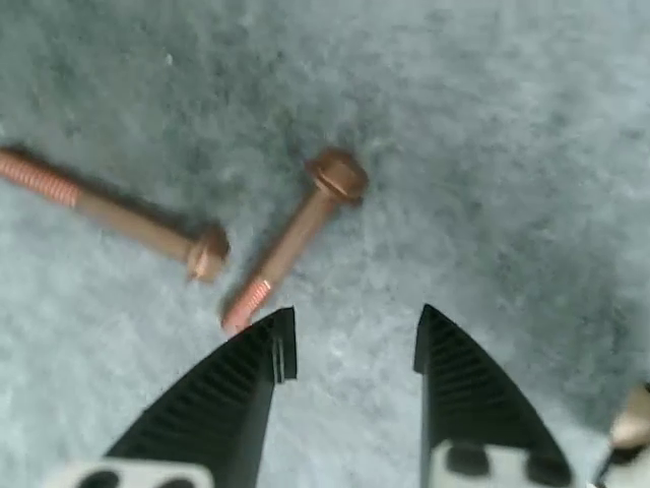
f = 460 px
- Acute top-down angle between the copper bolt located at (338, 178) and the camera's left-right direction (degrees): 52
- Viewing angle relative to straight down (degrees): 24
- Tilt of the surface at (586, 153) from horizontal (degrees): 0
